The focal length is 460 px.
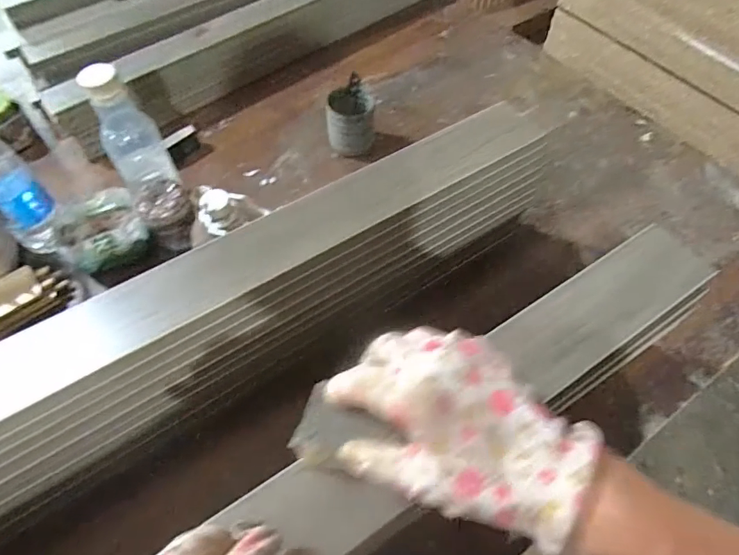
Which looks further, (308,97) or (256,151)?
(308,97)

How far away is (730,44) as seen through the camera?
1280 mm

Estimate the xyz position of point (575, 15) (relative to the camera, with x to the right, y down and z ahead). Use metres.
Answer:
(0.693, -0.880, 1.553)

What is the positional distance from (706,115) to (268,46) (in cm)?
131.6

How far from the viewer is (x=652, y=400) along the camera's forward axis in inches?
20.20

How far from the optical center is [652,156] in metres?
0.71

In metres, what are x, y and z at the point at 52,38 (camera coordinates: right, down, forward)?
(-0.521, -0.393, 0.732)

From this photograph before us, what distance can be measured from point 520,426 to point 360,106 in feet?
1.85

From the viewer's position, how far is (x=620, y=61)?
151.5 centimetres

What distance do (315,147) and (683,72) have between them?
1290 millimetres

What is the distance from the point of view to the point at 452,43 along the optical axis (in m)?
0.87

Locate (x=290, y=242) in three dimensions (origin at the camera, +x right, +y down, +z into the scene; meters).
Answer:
(-0.070, -0.032, 0.406)

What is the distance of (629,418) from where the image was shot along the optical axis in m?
0.49

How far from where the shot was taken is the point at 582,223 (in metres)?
0.65

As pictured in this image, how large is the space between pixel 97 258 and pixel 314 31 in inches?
22.25

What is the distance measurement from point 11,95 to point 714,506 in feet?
5.64

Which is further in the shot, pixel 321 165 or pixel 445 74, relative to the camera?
pixel 445 74

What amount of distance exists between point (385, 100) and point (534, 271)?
385 millimetres

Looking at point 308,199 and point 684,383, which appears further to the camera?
point 684,383

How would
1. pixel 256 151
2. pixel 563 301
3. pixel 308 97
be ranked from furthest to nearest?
pixel 308 97
pixel 256 151
pixel 563 301

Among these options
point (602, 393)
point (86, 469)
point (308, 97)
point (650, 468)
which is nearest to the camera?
point (86, 469)

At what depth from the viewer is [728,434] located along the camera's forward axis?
1.33m

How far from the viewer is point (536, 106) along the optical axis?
0.77 metres
